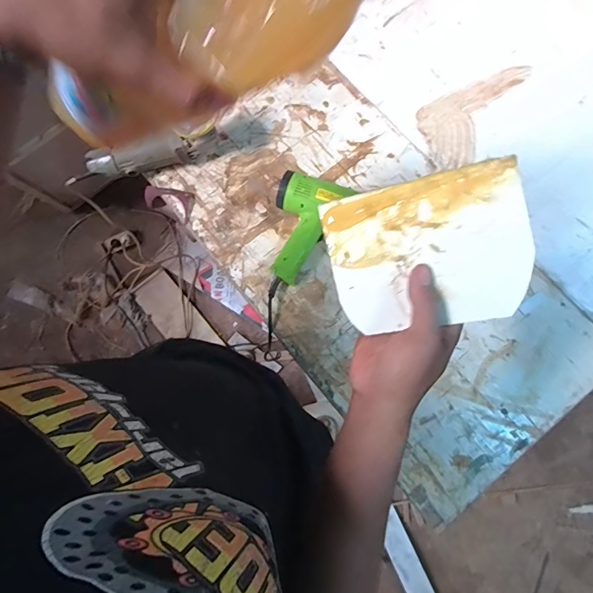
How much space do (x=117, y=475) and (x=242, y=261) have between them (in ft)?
1.81

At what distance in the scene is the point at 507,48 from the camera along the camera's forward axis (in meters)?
0.87

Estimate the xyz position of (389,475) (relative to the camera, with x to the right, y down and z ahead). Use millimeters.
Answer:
(79, 152, 345)

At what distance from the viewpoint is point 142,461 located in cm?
25.9

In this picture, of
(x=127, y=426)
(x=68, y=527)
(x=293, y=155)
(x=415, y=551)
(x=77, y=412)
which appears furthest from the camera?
(x=415, y=551)

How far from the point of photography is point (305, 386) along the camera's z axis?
5.057 ft

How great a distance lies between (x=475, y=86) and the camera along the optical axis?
842mm

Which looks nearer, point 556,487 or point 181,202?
point 181,202

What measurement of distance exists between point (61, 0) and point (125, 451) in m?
0.25

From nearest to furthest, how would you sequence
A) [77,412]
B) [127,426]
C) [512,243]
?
1. [77,412]
2. [127,426]
3. [512,243]

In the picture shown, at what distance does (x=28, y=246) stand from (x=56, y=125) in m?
0.81

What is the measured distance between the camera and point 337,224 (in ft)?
1.14

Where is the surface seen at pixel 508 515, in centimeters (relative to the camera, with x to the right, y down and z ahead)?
(76.8, 79.2, 147.2)

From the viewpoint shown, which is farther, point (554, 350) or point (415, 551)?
point (415, 551)

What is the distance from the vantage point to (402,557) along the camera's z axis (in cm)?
137.9

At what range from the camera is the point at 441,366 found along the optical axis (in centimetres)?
32.3

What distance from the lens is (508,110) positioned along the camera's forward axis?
0.82 metres

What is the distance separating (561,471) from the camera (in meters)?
1.54

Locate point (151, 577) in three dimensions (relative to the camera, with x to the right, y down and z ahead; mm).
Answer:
(-71, 137, 198)

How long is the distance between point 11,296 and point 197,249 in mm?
868

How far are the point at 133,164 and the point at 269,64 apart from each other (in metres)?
0.63

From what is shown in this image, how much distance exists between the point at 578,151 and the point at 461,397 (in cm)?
54.3

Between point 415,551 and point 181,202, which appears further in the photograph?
point 415,551
